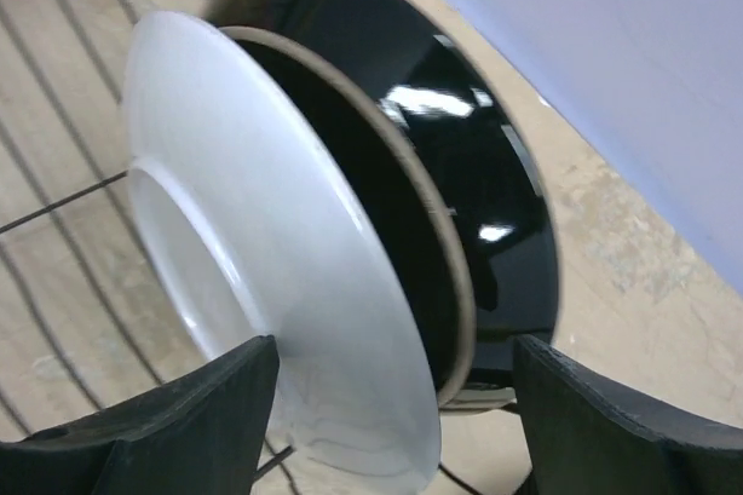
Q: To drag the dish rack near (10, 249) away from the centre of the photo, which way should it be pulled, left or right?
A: left
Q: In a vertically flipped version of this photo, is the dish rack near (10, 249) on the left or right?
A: left
